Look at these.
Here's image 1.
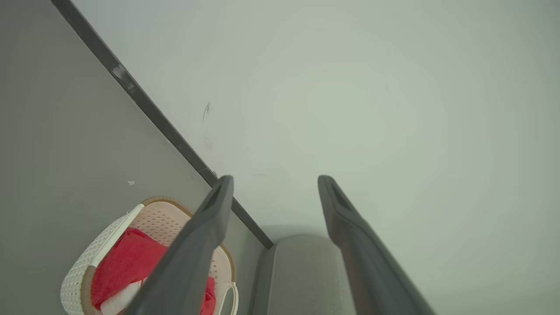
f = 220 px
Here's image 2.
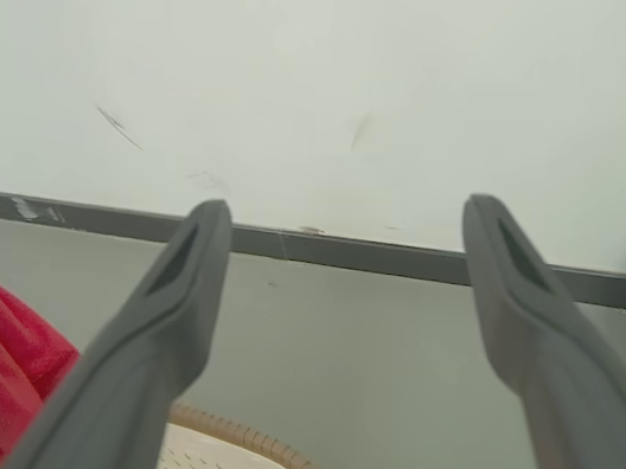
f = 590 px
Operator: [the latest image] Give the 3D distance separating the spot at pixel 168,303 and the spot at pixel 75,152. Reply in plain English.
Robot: Straight-line distance, the spot at pixel 168,303 to the spot at pixel 75,152: 61.8 centimeters.
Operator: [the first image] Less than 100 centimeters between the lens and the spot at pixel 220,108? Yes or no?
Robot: Yes
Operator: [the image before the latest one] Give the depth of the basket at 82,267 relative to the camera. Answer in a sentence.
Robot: The estimated depth of the basket at 82,267 from the camera is 27.3 centimeters.
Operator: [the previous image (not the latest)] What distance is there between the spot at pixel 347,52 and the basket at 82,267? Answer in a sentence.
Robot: distance from the spot at pixel 347,52 to the basket at 82,267 is roughly 59.1 centimeters
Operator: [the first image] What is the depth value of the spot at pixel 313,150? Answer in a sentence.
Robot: The distance between the lens and the spot at pixel 313,150 is 62.0 centimeters.
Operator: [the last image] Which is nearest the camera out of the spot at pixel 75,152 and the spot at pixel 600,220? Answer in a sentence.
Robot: Checking the spot at pixel 75,152 against the spot at pixel 600,220, the one with less depth is the spot at pixel 600,220.
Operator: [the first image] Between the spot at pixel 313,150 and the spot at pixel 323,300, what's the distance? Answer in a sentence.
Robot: The real-world distance between the spot at pixel 313,150 and the spot at pixel 323,300 is approximately 40.7 centimeters.
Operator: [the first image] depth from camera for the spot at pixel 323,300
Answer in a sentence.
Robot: Measured from the camera, the spot at pixel 323,300 is 56.8 centimeters away.
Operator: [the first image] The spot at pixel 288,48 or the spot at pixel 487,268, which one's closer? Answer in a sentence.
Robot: Comparing the spot at pixel 487,268 with the spot at pixel 288,48, the nearer to the camera is the spot at pixel 288,48.
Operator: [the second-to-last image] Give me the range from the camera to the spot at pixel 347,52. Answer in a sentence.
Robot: Along the camera's viewing axis, the spot at pixel 347,52 is 46.6 centimeters out.
